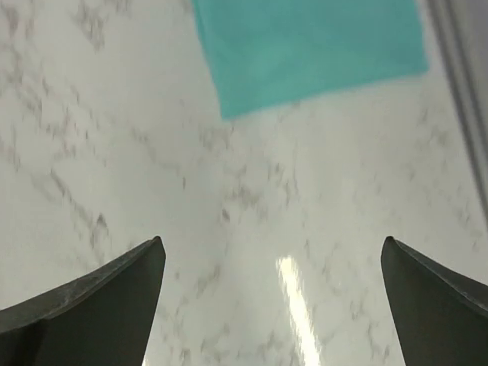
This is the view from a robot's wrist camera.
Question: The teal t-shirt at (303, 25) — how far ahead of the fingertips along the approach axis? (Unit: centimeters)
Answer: Around 34.6 centimetres

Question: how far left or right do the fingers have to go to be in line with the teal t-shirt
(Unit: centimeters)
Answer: 3.5 centimetres right

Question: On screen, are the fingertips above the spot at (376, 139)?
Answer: No

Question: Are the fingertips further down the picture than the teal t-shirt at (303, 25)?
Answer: Yes

